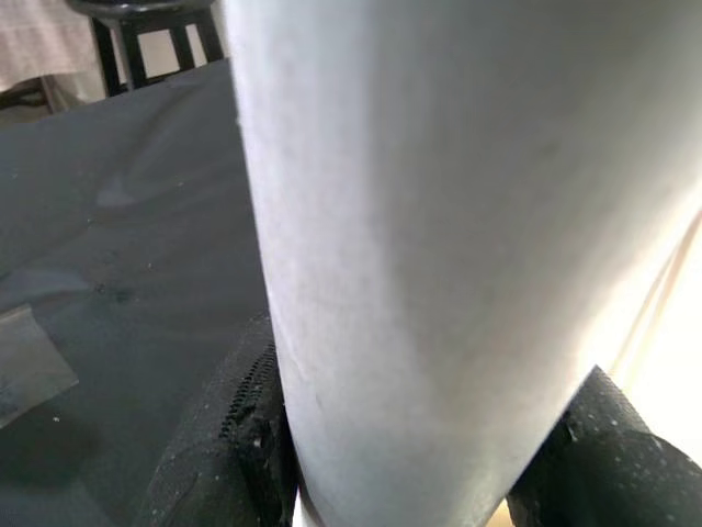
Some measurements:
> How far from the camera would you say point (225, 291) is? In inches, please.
9.0 in.
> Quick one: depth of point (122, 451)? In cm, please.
Approximately 16.2 cm.
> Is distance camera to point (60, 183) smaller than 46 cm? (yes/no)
Yes
